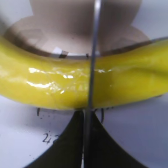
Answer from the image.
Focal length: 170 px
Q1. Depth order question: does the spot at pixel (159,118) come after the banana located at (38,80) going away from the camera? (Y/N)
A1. Y

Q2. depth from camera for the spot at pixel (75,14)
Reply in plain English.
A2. 126 millimeters, roughly.

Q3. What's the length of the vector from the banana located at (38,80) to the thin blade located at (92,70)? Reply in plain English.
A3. It comes to 31 millimeters.

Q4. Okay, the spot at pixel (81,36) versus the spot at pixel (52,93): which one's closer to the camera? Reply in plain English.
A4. Looks like the spot at pixel (52,93).

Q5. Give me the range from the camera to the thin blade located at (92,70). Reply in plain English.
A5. Depth: 99 millimeters.

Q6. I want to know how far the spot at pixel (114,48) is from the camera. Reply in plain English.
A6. It's 128 millimeters away.

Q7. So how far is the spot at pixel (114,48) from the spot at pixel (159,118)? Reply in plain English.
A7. Around 66 millimeters, point to point.

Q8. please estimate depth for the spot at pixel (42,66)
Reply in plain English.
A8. The depth is 100 millimeters.

